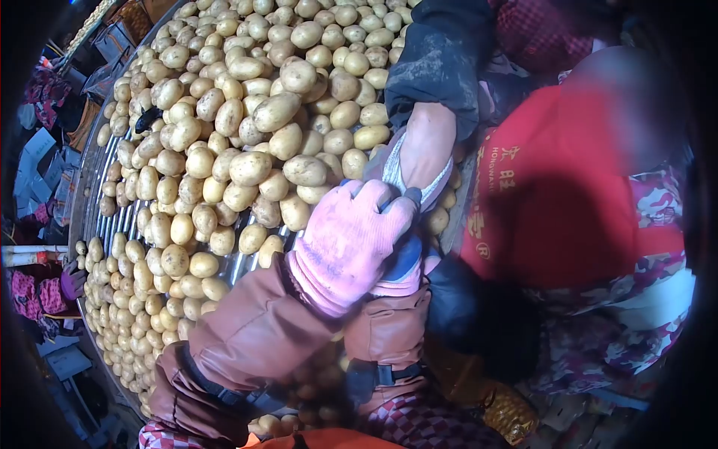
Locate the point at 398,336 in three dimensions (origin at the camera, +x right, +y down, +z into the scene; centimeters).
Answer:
(5.8, 14.7, 25.2)

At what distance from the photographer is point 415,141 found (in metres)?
0.21

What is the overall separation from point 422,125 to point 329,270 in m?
0.16

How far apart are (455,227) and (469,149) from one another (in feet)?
0.51

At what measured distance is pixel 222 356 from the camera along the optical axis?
0.16 meters

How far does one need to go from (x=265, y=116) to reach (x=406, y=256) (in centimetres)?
25.3

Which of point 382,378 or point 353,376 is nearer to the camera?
point 353,376

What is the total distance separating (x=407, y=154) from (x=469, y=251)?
0.711 ft

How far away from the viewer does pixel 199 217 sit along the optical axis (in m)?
0.30

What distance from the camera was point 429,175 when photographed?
0.22 meters

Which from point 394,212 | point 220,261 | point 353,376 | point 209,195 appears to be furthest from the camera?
point 220,261

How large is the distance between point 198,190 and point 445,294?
41.0cm

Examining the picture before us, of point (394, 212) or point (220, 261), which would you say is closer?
point (394, 212)

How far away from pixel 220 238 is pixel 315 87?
0.30 metres

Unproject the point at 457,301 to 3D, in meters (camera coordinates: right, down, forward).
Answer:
(0.147, 0.117, 0.279)

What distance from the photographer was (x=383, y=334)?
0.829ft

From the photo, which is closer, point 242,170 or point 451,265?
point 242,170

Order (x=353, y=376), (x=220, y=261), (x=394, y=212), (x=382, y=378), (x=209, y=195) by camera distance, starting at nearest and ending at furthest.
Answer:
(x=394, y=212) → (x=353, y=376) → (x=382, y=378) → (x=209, y=195) → (x=220, y=261)

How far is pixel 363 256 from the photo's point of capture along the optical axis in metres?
0.17

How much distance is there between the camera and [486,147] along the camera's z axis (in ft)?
1.02

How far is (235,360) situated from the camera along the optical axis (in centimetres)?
15.9

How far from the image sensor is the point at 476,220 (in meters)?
0.31

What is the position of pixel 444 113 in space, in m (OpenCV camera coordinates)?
(0.094, -0.103, 0.201)
